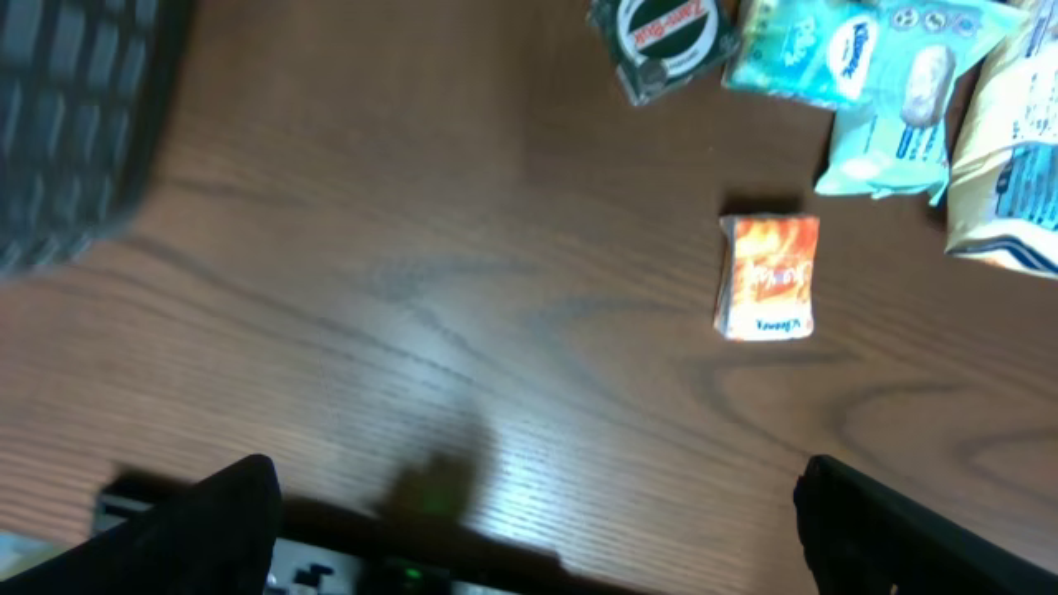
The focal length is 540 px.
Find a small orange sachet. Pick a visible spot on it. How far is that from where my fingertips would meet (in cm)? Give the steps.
Where the fingertips would meet: at (527, 488), depth ~ 9.5 cm
Small orange sachet: at (766, 288), depth ~ 30.8 cm
Ahead = object depth - fingertip depth = 30.8 - 9.5 = 21.3 cm
Right of the fingertips ~ 13.5 cm
Down from the fingertips ~ -4.0 cm
Straight-line distance = sqrt(ahead**2 + right**2 + down**2) = sqrt(21.3**2 + 13.5**2 + (-4.0)**2) = 25.5 cm
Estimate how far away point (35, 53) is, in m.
0.207
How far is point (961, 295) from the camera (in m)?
0.346
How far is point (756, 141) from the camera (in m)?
0.328
